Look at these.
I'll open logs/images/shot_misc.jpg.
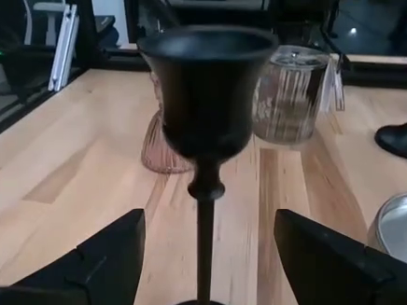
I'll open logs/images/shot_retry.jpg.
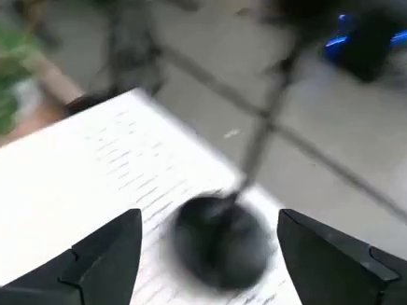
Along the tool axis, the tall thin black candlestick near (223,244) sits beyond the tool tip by 0.066 metres.
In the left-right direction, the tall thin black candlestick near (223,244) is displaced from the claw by 0.013 metres to the right.
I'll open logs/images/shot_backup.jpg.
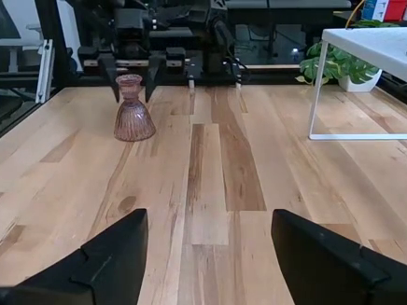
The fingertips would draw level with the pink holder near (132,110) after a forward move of 0.376 metres.
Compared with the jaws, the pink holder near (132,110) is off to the left.
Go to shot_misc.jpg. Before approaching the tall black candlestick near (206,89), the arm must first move 0.006 metres to the left and 0.050 metres up.
